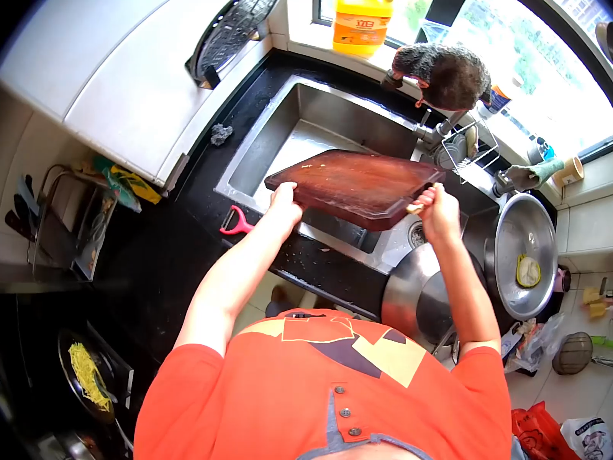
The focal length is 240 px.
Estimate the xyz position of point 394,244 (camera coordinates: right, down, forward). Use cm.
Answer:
(27.2, 4.4, 69.5)

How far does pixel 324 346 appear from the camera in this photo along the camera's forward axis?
270 millimetres

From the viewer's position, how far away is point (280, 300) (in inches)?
49.44

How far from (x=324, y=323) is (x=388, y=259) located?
0.445 m

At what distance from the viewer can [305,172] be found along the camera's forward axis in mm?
598

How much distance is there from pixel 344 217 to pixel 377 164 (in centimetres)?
23.6

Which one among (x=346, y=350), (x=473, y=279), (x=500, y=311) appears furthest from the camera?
(x=500, y=311)

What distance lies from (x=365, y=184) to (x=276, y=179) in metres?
0.244

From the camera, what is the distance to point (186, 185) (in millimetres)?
580

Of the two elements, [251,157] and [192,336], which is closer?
[192,336]

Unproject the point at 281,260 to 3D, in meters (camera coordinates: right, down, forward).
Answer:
(-0.057, 0.069, 0.537)

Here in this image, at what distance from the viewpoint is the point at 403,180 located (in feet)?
1.492

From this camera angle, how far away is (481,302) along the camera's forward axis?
292 mm

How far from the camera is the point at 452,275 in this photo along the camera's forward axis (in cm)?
32.3

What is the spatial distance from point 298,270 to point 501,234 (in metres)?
0.575

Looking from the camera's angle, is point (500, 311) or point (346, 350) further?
point (500, 311)

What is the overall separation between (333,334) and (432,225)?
0.767 feet

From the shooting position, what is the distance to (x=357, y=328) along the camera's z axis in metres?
0.309

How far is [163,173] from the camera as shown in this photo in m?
0.482

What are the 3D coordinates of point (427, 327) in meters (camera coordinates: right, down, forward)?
(0.267, 0.216, 0.441)

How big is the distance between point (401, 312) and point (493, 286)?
0.283m

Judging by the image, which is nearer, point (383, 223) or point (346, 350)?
point (346, 350)

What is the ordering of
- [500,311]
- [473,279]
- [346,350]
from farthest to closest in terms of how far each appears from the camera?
[500,311]
[473,279]
[346,350]
